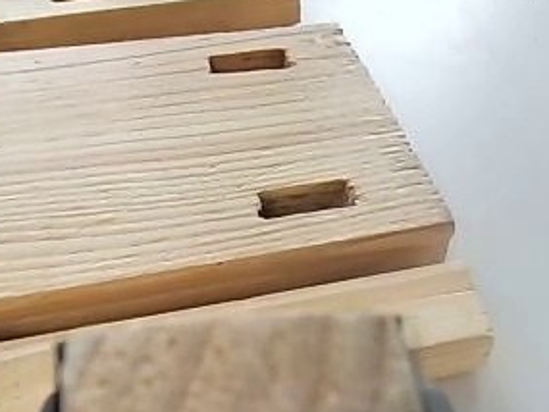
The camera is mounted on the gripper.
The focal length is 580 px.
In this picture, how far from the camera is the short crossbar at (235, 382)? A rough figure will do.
About 6 cm from the camera.

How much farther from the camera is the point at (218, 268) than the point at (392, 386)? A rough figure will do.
by 12 cm

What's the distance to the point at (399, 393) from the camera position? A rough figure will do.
The camera is 6 cm from the point at (399, 393).

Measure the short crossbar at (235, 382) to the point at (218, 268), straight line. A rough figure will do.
I get 12 cm.

